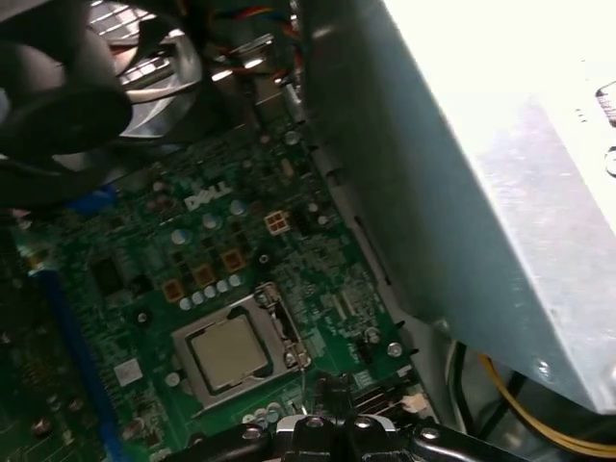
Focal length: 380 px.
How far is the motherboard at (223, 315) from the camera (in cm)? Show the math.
Physical size: about 16.3 cm
Edge pixels: (84, 375), (363, 256)
Apparent size = sqrt((363 - 84)^2 + (375 - 256)^2) = 303 px
Depth = focal length * physical size / apparent size = 380 * 16.3 / 303 = 20.4 cm
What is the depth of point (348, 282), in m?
0.213
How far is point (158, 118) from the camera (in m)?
0.159
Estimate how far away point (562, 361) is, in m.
0.074
